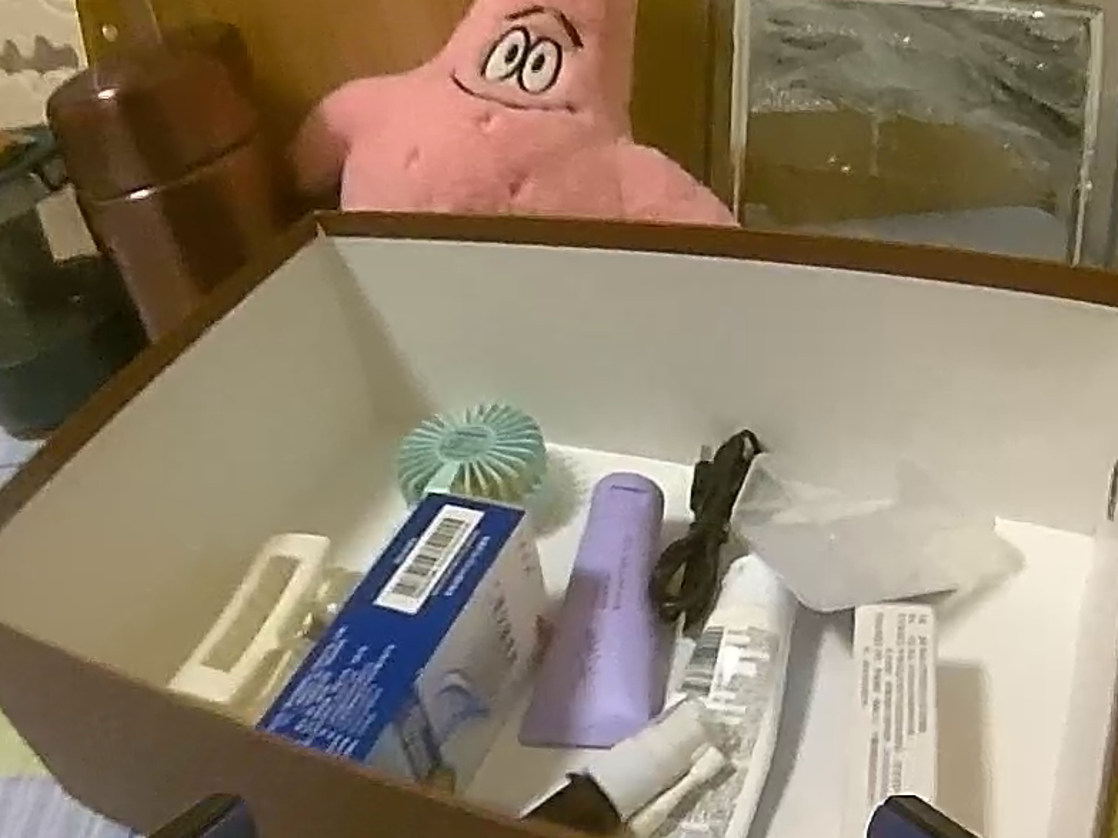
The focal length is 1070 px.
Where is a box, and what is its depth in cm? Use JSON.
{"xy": [426, 651], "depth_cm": 31.4}
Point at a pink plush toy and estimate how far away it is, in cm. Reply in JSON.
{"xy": [513, 116], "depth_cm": 45.2}
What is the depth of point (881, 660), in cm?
31.6
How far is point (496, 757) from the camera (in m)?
0.36
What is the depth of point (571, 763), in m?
0.35
